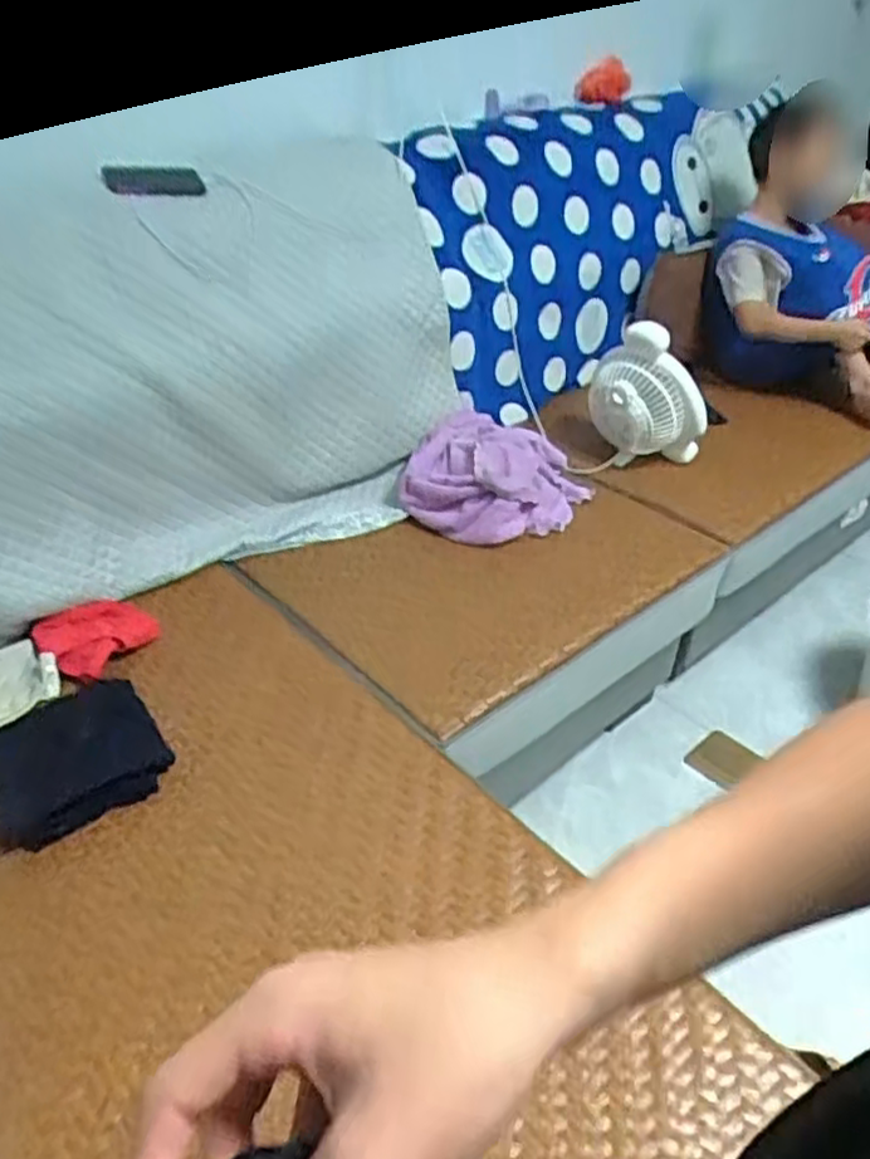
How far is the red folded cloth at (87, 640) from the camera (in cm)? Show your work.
Edge pixels: (38, 654), (151, 615)
Actual size ≈ 18.0 cm
Size in pixels = √((151 - 38)² + (654 - 615)²) = 120 px
Focal length ≈ 840 px
Distance = focal length × actual size / size in pixels = 840 × 18.0 / 120 = 126.0 cm
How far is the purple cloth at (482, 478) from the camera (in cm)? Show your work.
Edge pixels: (397, 490), (591, 490)
Actual size ≈ 36.6 cm
Size in pixels = 591 - 397 = 194 px
Distance = focal length × actual size / size in pixels = 840 × 36.6 / 194 = 158.5 cm
